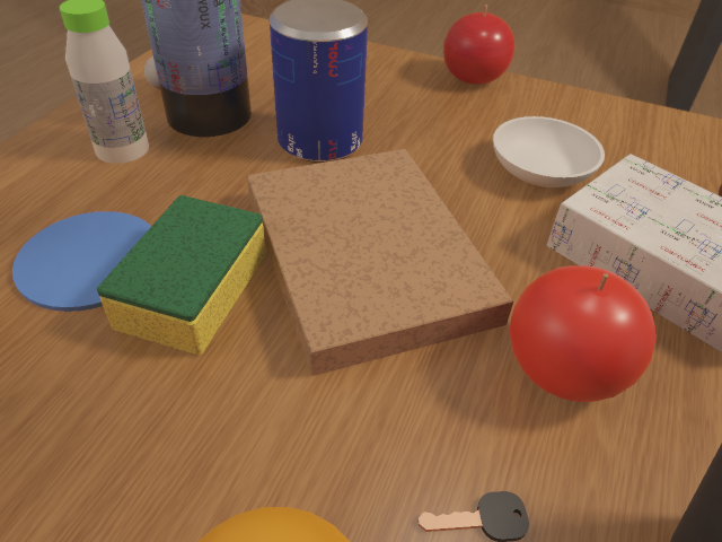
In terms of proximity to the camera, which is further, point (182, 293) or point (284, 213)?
point (284, 213)

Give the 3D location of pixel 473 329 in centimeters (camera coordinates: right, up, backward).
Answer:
(6.9, -3.6, -37.3)

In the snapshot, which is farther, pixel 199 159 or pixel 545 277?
pixel 199 159

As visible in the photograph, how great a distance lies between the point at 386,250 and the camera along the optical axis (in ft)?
1.297

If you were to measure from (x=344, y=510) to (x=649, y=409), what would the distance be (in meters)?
0.183

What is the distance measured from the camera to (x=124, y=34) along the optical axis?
8.521ft

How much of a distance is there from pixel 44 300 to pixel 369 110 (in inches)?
12.92

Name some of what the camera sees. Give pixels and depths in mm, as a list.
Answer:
- coaster (75, 259): 406 mm
- sponge (184, 273): 354 mm
- key (485, 517): 291 mm
- bottle (103, 82): 445 mm

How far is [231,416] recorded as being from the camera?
0.330 metres

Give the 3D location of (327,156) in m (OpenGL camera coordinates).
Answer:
(-0.027, 0.094, -0.496)

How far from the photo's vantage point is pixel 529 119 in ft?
1.706

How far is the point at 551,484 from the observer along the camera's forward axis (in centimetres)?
30.8

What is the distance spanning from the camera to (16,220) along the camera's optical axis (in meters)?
0.438

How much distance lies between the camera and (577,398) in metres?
0.319

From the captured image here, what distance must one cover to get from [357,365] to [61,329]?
18.2cm

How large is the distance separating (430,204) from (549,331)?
0.153m

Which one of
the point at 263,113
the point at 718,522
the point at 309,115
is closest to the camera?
the point at 718,522

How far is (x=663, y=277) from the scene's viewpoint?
37.9 cm
